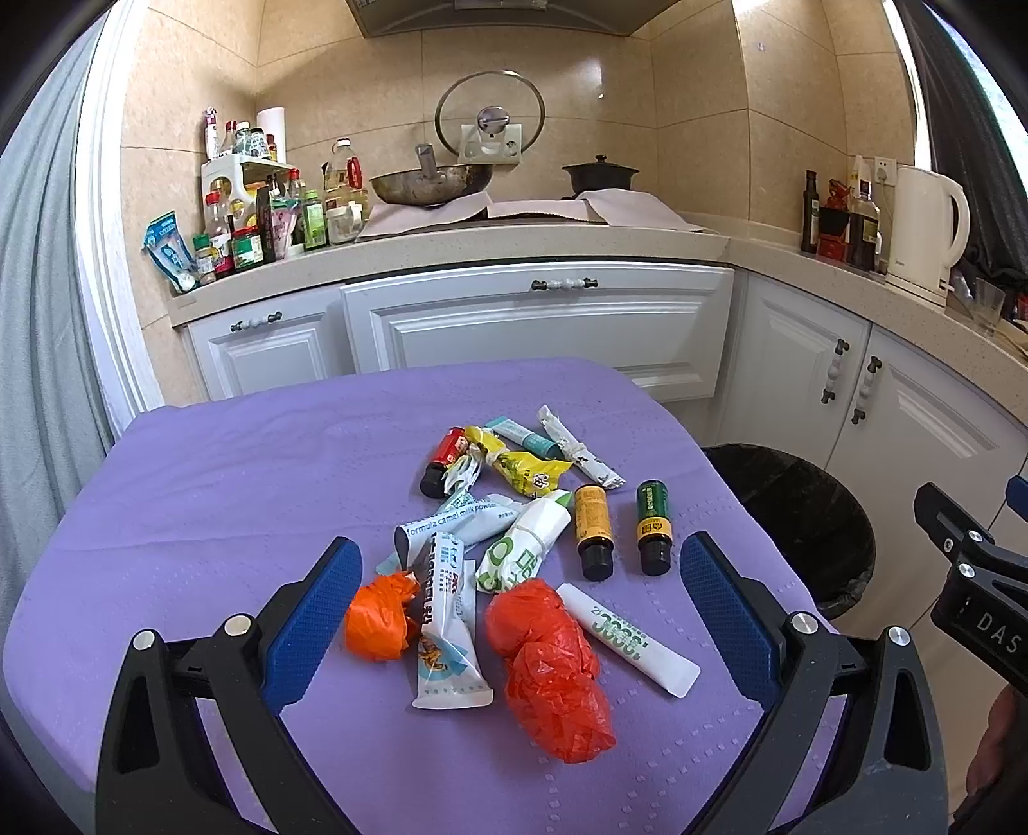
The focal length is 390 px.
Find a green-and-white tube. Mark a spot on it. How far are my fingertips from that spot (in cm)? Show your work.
Where the fingertips would meet: pixel (518, 533), depth ≈ 13.1 cm
Green-and-white tube: pixel (524, 546), depth ≈ 22.8 cm
Ahead = object depth − fingertip depth = 22.8 − 13.1 = 9.7 cm
Right of the fingertips ≈ 0.3 cm
Down from the fingertips ≈ 3.4 cm
Distance = √(ahead² + right² + down²) = √(9.7² + 0.3² + 3.4²) = 10.3 cm
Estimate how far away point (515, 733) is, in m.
0.149
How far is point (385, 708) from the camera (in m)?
0.158
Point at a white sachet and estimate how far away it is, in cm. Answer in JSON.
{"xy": [447, 627], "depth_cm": 17.7}
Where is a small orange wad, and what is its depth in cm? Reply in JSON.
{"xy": [380, 617], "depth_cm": 17.3}
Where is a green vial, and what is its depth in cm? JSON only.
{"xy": [653, 521], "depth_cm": 24.5}
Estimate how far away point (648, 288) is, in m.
0.692
